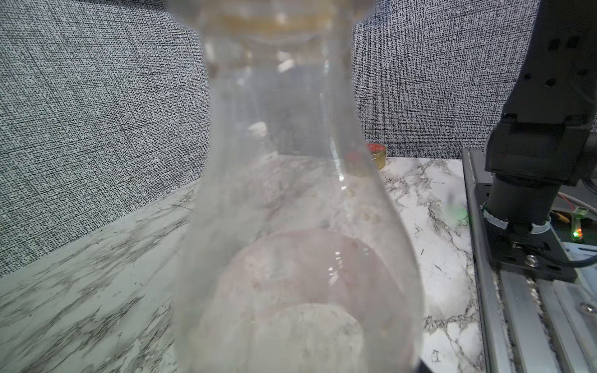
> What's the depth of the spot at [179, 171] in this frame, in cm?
63.4 cm
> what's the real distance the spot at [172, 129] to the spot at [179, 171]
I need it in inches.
4.5 in
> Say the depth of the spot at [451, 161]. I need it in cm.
49.6 cm
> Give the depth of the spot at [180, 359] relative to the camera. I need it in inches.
8.2 in
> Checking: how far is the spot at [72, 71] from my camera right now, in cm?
44.5 cm
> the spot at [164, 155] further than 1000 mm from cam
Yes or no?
No
